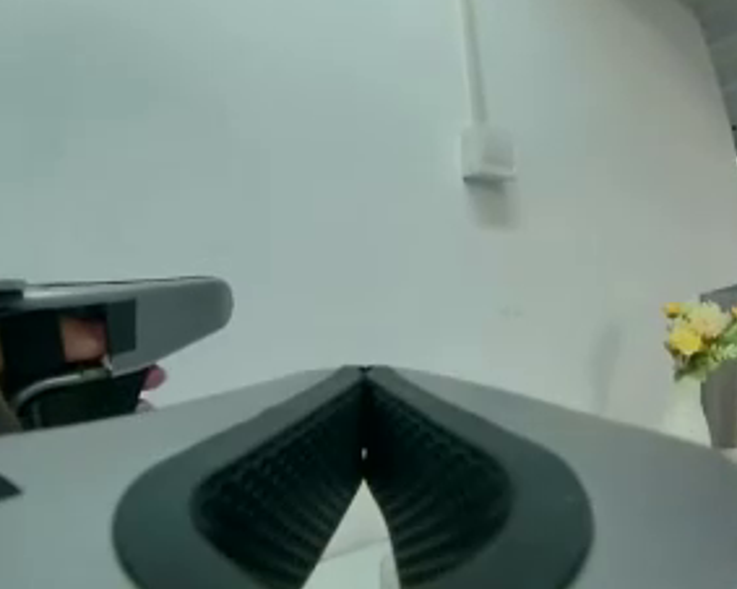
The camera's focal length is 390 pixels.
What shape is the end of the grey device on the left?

Rounded, blunt tip

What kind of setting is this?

Indoors, facing a pale wall

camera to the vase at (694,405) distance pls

59.8 cm

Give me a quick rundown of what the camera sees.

Dark ribbed gripper fingers sit at the bottom of the frame, facing a plain pale wall with a small white box and a conduit running up from it. Yellow flowers in a white vase are at the right edge. On the left, a hand is partly visible behind a grey and black device.

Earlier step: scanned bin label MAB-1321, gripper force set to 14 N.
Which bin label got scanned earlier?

The scanned bin label was MAB-1321.

